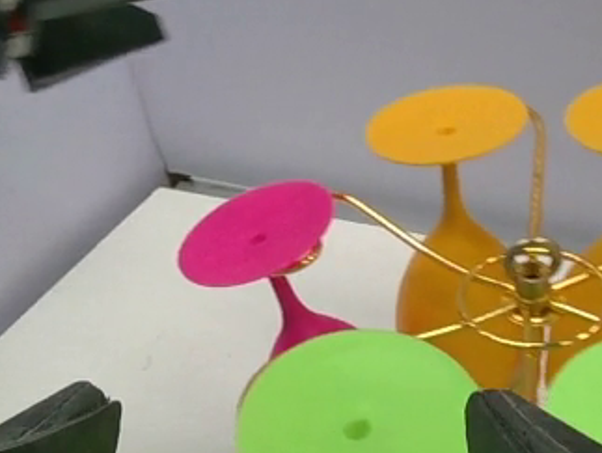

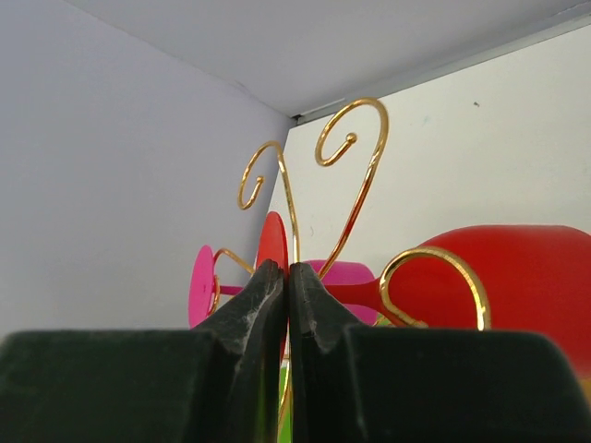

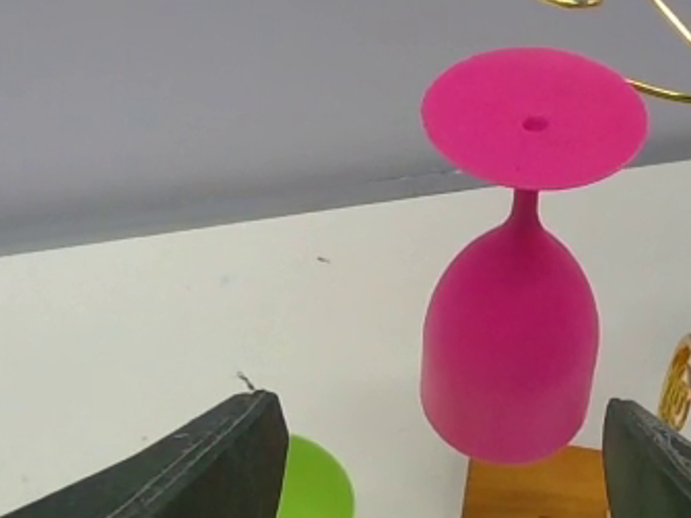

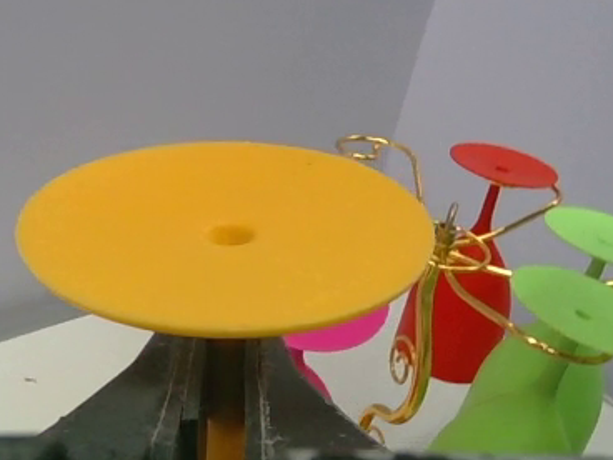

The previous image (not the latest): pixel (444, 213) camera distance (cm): 78.6
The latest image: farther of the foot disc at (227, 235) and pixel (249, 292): foot disc at (227, 235)
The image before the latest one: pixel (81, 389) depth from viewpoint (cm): 61.4
